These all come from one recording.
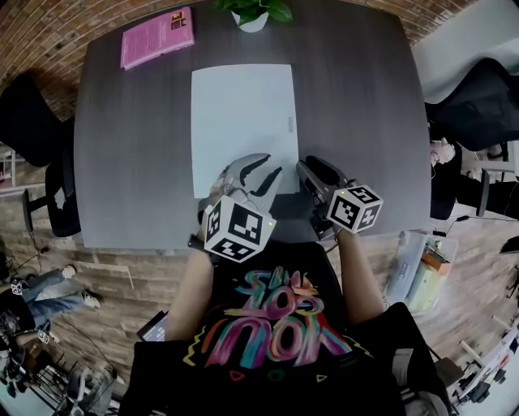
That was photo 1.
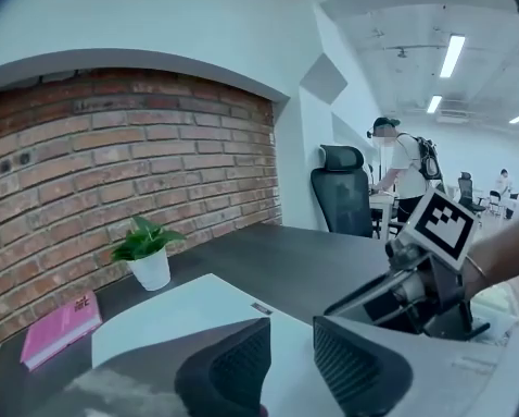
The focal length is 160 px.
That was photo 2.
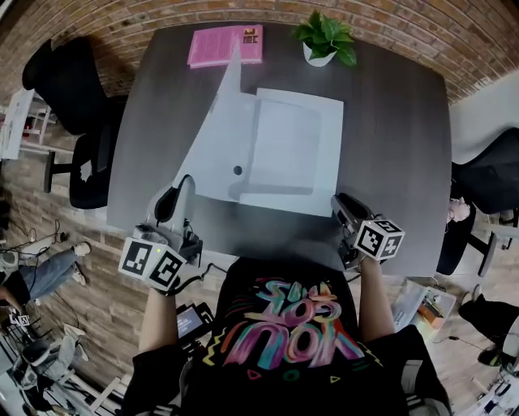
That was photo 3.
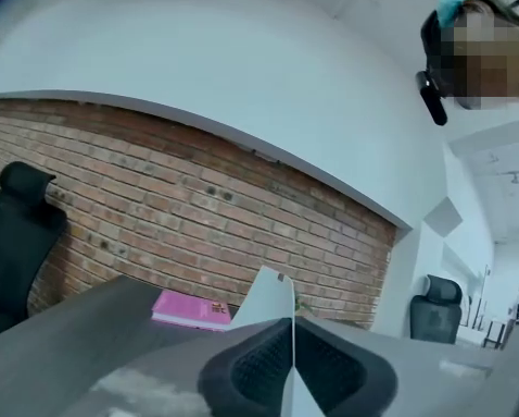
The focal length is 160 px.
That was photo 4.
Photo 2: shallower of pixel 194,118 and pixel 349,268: pixel 349,268
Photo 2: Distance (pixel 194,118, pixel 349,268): 74.0 centimeters
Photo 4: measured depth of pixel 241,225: 68.9 centimeters
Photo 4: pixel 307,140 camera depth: 65.3 centimeters
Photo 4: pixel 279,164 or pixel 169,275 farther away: pixel 279,164
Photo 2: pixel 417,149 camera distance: 90.7 centimeters
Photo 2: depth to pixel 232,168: 74.7 centimeters
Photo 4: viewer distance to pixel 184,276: 61.1 centimeters
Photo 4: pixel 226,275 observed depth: 64.4 centimeters
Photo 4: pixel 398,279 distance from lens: 70.1 centimeters
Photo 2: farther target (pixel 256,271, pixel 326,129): pixel 326,129
